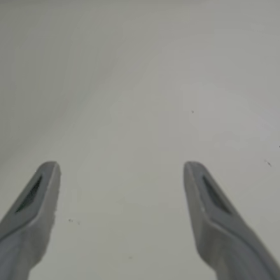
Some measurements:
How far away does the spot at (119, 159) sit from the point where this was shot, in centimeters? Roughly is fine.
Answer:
56 cm
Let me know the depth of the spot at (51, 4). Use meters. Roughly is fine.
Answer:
0.79 m
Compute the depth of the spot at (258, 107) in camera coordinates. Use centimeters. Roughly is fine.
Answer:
69 cm
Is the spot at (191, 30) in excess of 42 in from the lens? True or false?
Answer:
false
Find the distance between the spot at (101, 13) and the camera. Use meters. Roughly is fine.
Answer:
0.80 m
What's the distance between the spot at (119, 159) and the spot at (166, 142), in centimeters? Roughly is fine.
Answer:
10 cm
